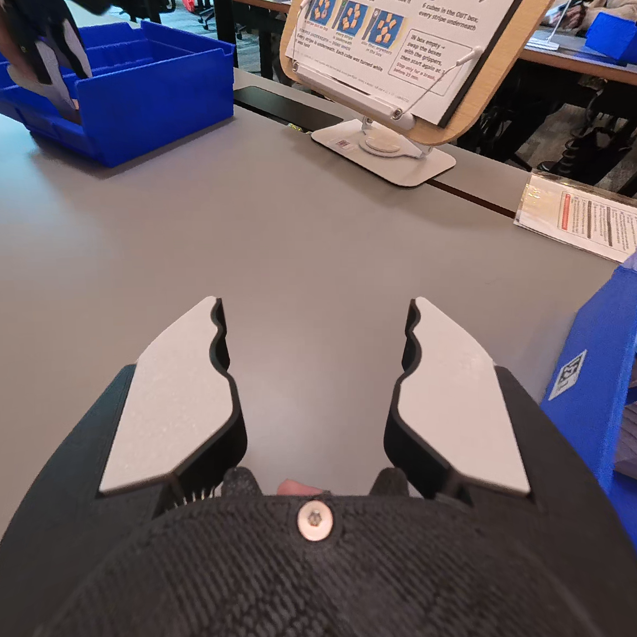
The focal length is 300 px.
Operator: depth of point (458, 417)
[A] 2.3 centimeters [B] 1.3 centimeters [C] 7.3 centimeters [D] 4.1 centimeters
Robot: C
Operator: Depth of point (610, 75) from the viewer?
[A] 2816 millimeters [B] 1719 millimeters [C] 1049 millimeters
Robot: C
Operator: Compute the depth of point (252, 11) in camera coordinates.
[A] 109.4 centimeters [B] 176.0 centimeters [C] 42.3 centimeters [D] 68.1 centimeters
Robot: B
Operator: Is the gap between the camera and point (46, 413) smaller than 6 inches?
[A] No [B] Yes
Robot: A
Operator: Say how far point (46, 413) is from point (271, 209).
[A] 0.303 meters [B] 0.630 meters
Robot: A
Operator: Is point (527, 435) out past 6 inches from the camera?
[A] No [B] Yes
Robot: A
